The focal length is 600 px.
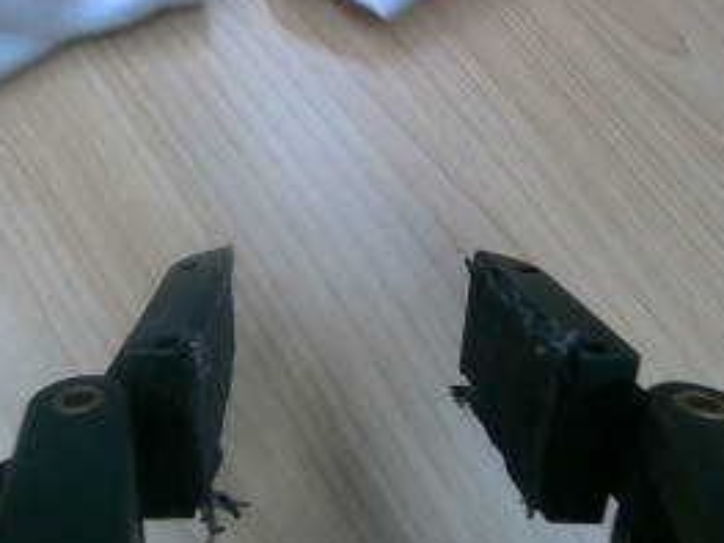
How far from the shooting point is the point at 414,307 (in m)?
0.166

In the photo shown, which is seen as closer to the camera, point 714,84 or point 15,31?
point 15,31

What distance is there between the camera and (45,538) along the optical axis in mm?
49

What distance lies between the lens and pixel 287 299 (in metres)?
0.159

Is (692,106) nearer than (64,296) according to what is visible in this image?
No

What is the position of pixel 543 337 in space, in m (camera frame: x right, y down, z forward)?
(0.023, 0.008, 0.079)

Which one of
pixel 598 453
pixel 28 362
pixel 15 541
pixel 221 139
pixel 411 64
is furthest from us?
pixel 411 64

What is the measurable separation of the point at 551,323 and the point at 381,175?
0.103m

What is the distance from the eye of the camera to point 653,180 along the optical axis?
197mm

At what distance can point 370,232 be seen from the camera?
0.556 ft

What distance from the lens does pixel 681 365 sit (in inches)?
7.09

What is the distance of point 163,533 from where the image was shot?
5.33 inches

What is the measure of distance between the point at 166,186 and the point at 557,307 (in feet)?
0.369

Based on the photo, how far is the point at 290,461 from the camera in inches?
5.79

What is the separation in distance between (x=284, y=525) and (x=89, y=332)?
68mm

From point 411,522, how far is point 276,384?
0.156 feet

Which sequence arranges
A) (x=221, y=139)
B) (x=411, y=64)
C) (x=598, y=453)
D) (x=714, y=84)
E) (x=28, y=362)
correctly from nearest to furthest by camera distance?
(x=598, y=453) → (x=28, y=362) → (x=221, y=139) → (x=411, y=64) → (x=714, y=84)

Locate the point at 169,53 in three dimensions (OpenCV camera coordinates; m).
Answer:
(-0.056, -0.064, 0.169)

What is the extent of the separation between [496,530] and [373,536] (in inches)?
1.26

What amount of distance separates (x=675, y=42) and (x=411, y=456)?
0.166 meters

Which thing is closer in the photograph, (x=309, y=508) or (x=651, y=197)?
(x=309, y=508)

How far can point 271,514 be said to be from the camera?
143 millimetres

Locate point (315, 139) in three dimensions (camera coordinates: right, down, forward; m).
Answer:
(-0.014, -0.038, 0.174)
